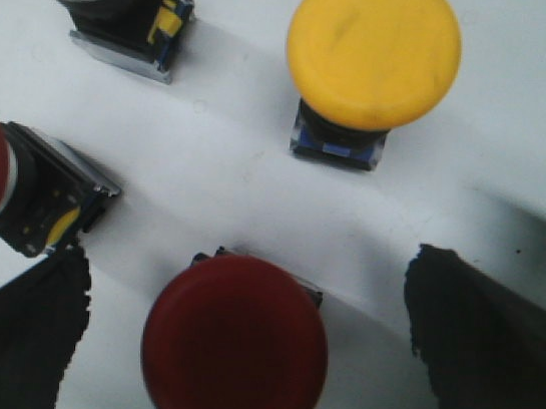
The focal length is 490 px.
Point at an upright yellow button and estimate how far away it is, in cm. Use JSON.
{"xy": [374, 44], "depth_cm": 10.7}
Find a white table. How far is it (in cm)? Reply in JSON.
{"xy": [230, 170], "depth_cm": 18.2}
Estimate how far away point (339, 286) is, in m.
0.172
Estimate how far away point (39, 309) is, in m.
0.093
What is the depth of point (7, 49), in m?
0.196
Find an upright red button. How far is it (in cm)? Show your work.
Location: (234, 342)
Edges: (142, 339), (326, 339)
Span in pixels = 326 − 142 = 184 px
Real span ≈ 3.8 cm
Depth = focal length × real span / span in pixels = 490 × 3.8 / 184 = 10.1 cm
